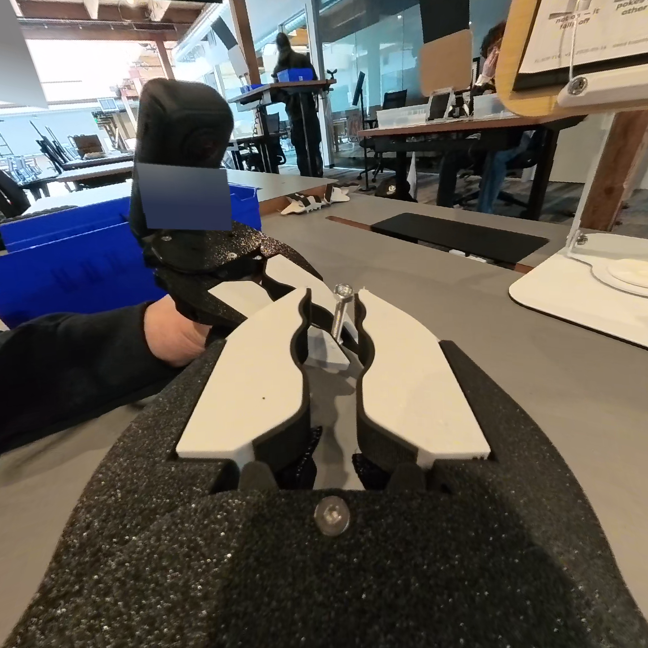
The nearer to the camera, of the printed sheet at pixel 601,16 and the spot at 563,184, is the printed sheet at pixel 601,16.
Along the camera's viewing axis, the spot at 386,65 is 4.0 m out.
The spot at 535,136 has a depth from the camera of 2.0 m.
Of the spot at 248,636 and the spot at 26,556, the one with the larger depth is the spot at 26,556.
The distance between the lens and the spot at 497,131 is 1.4 m.
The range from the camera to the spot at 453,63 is 1.4 m.
